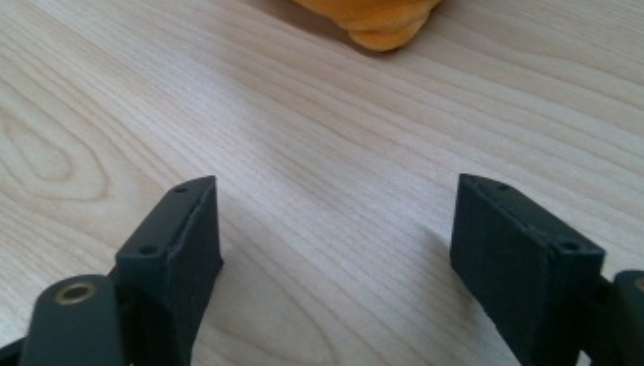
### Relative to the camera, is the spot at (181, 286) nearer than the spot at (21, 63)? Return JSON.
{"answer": true}

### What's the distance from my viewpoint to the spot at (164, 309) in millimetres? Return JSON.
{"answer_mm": 62}

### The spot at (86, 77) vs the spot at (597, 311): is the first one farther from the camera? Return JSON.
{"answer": true}

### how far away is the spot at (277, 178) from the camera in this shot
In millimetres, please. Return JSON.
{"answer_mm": 121}

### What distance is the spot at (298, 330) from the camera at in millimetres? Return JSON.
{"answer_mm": 100}

